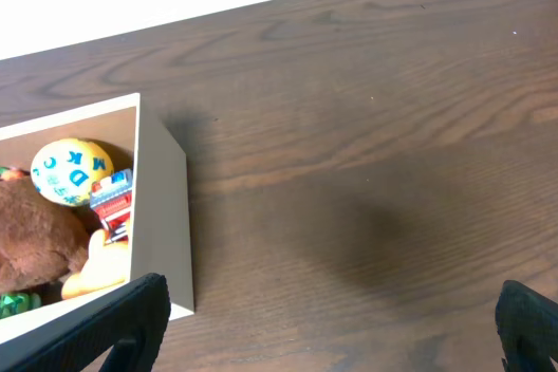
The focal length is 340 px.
To grasp the yellow ball @ 71,162, the gripper must open about 5.2 centimetres.
Between the box @ 115,123 and the plush @ 40,236, the one that comes first in depth is the plush.
Measured from the camera, the yellow ball @ 71,162 is 29.9 centimetres away.
